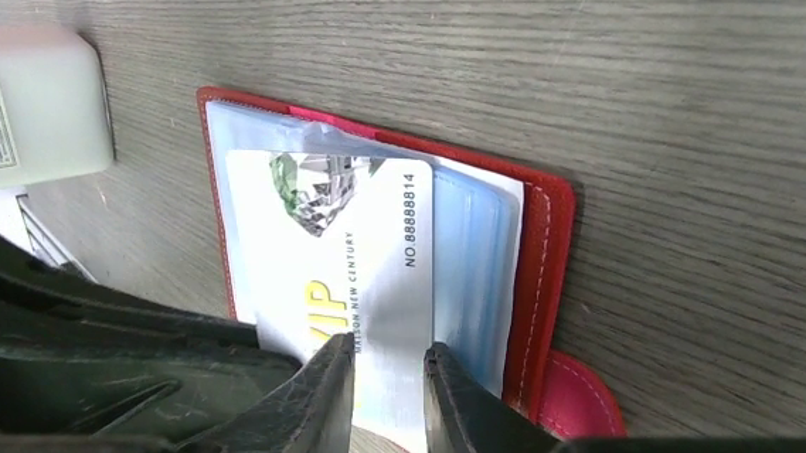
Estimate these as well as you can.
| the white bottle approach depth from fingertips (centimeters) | 16.7 |
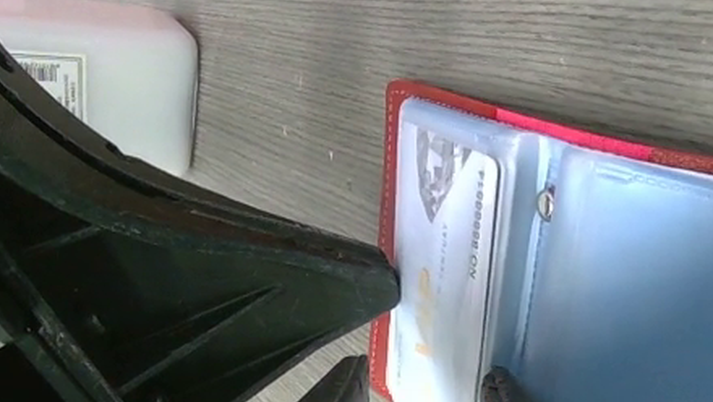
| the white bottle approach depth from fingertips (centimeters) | 17.2 |
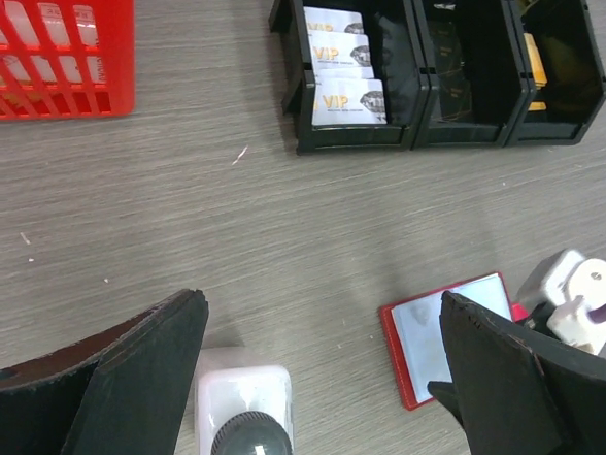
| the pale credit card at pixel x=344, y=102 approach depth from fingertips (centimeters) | 29.1 |
